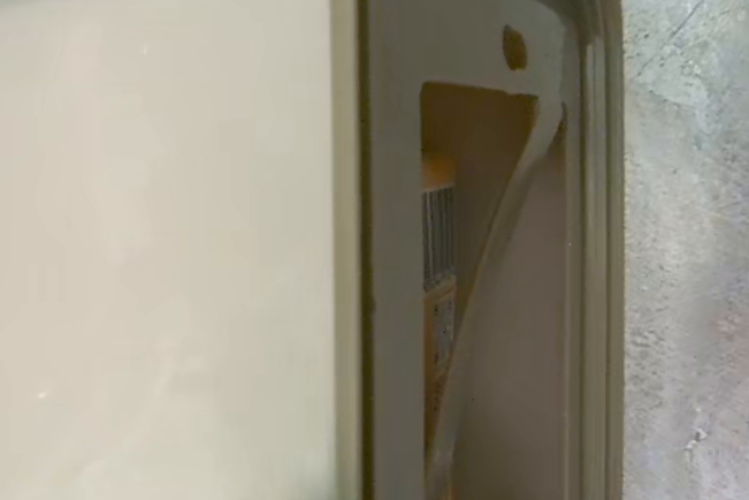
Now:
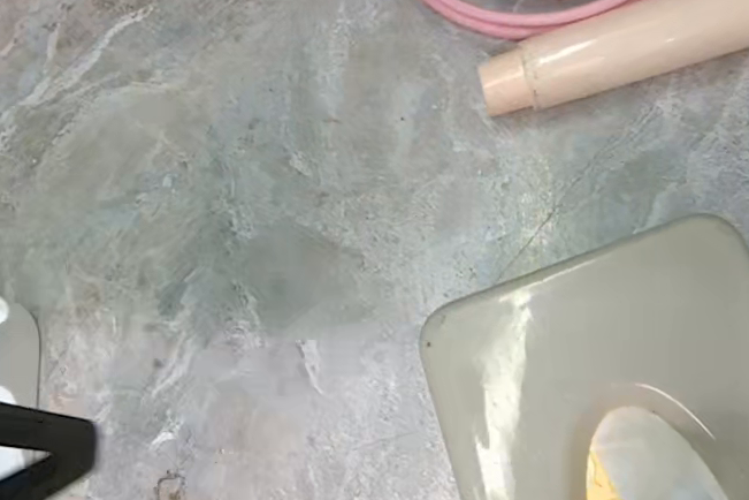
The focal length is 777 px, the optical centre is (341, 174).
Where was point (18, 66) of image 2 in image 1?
out of view
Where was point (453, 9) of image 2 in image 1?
out of view
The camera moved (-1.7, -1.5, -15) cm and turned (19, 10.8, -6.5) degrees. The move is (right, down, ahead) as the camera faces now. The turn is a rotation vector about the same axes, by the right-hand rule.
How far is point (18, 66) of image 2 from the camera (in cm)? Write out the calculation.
Same point in image 1: out of view, so can't triangulate
Depth by eye ≈ 44.5 cm
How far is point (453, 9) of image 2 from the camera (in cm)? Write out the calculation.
Same point in image 1: out of view, so can't triangulate
Depth by eye ≈ 36.7 cm
